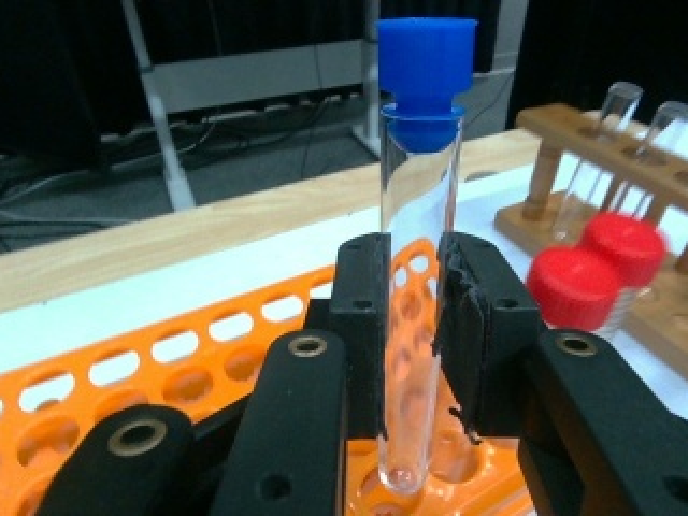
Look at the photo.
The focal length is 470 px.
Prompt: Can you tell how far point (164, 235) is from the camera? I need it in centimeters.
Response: 36.6 centimeters

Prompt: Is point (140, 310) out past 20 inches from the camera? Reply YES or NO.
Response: NO

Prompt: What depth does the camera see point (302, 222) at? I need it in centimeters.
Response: 37.7 centimeters

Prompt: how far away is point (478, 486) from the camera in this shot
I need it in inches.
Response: 5.5 inches

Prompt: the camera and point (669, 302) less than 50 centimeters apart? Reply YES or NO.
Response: YES

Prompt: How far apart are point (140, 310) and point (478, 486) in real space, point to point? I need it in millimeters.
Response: 210 millimeters

